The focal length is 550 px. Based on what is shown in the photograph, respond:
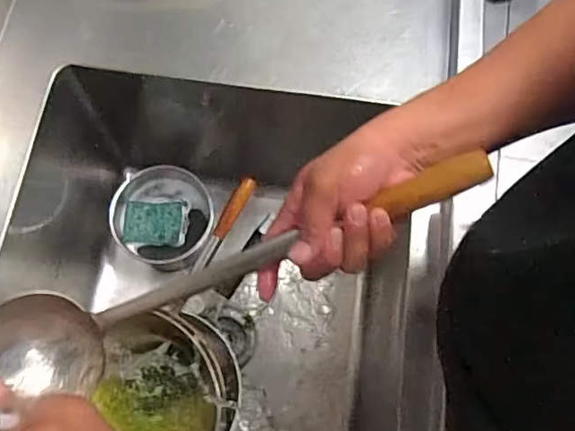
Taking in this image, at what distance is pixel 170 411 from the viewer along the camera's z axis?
33.88 inches

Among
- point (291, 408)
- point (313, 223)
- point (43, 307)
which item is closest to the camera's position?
point (313, 223)

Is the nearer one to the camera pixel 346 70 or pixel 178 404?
pixel 346 70

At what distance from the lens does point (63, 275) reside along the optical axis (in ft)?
3.44

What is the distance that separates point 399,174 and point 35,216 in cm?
78.5

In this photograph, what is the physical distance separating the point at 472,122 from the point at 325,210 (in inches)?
5.55

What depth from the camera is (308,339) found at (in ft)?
3.30

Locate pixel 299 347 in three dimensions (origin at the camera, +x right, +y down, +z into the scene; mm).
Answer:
(21, 239, 1003)

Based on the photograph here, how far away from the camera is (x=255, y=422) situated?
0.95 meters

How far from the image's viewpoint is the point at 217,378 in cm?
77.9

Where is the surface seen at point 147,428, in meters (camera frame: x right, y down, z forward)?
(-0.218, 0.333, 0.861)

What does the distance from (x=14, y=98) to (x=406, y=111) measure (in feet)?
1.87

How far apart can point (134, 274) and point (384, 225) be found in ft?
2.41

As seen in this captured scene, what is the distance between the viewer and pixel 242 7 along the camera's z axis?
793 mm

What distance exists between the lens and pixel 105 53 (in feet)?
2.53

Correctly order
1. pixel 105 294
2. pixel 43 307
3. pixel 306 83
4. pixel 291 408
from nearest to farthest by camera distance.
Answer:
pixel 43 307, pixel 306 83, pixel 291 408, pixel 105 294

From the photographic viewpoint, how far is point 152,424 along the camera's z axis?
0.86 meters

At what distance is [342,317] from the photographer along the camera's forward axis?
3.328 ft

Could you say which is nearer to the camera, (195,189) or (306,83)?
(306,83)

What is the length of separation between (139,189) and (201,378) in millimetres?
428

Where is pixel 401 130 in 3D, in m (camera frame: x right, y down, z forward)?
(0.092, -0.069, 0.450)

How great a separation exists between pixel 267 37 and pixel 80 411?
538 millimetres

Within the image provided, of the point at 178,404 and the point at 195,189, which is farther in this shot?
the point at 195,189
